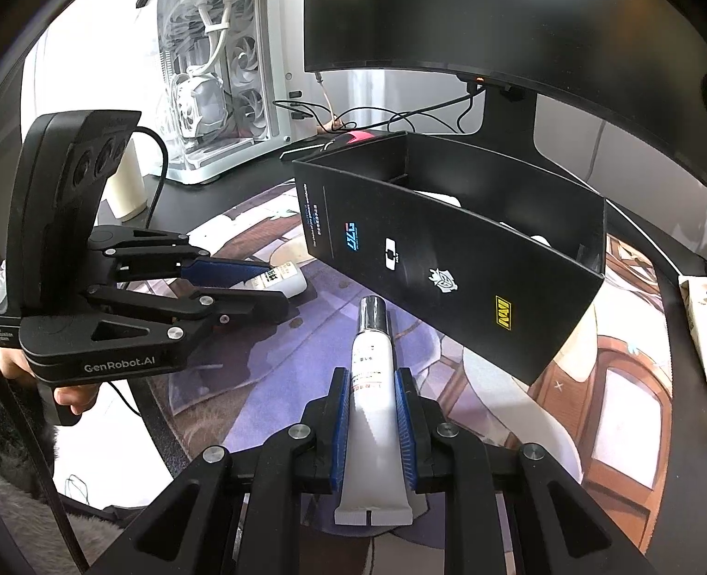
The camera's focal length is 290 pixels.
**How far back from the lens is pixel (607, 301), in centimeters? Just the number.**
15

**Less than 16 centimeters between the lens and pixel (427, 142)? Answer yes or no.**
no

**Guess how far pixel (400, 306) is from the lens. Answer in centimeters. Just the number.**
16

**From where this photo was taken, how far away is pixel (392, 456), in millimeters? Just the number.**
86

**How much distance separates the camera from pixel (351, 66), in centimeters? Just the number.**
33

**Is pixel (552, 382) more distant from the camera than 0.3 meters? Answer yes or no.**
no

